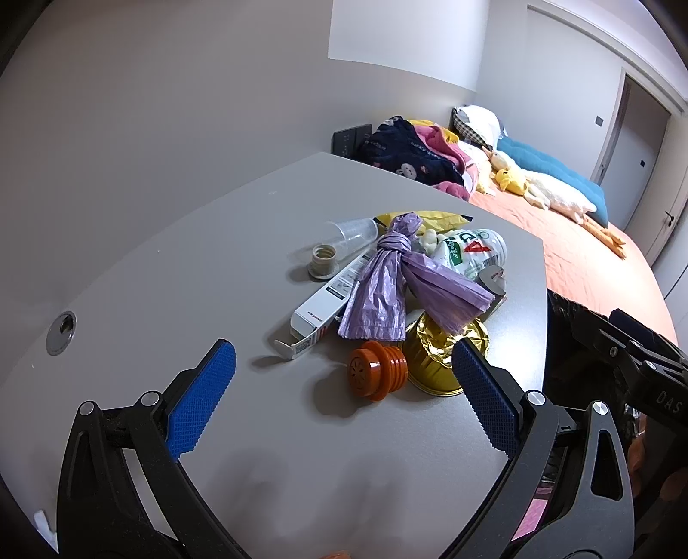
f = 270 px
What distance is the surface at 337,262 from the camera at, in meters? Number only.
0.297
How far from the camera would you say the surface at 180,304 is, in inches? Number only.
9.2
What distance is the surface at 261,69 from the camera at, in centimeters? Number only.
30.9
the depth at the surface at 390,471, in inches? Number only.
5.9
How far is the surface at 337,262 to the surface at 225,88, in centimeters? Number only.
29.8
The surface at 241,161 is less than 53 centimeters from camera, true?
yes
